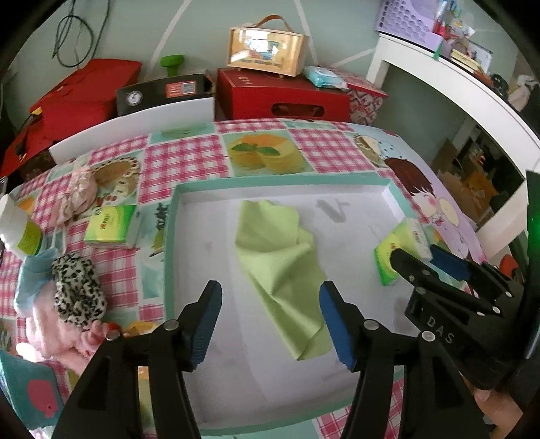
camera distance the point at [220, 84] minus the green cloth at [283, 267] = 288 millimetres.
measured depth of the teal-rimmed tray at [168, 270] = 156 millimetres.
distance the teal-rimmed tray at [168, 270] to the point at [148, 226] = 79 millimetres.
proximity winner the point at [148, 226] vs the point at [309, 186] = The point at [148, 226].
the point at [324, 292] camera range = 102 millimetres.
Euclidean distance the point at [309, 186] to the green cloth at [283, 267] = 125 millimetres.
